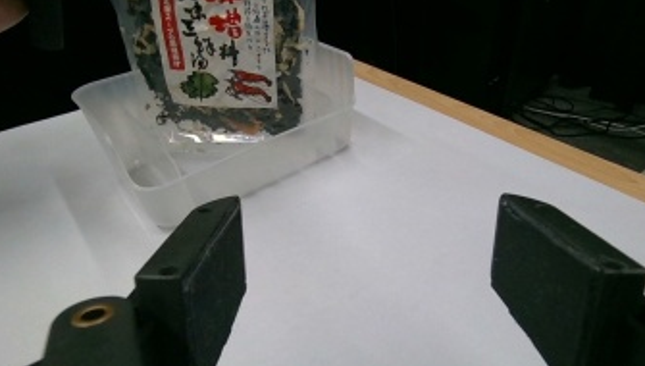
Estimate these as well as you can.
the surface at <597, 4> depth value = 1753 mm
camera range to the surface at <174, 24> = 355 mm
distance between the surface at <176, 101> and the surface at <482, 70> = 1468 mm
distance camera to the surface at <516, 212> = 89 mm
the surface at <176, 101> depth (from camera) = 394 mm
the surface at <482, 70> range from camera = 1603 mm
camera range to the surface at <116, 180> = 424 mm
